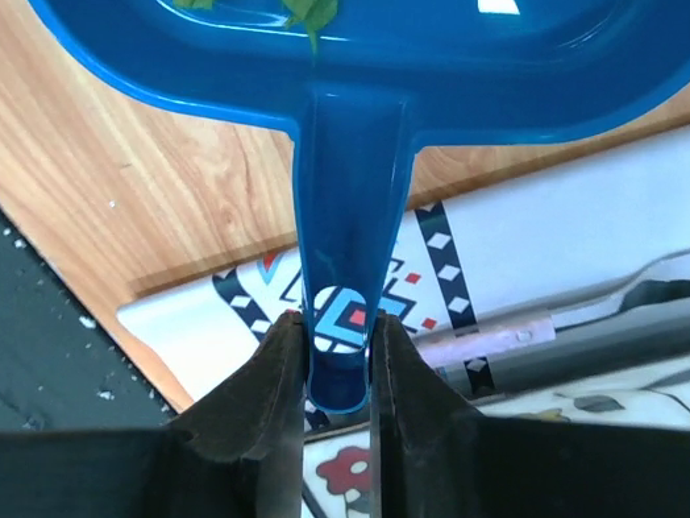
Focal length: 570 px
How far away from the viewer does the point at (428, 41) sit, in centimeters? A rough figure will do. 11
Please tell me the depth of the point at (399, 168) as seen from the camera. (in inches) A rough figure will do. 4
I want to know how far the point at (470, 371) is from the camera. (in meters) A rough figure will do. 0.24
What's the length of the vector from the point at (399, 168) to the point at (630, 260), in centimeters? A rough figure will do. 15
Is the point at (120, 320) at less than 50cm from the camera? Yes
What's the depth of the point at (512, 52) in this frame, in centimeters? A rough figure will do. 11
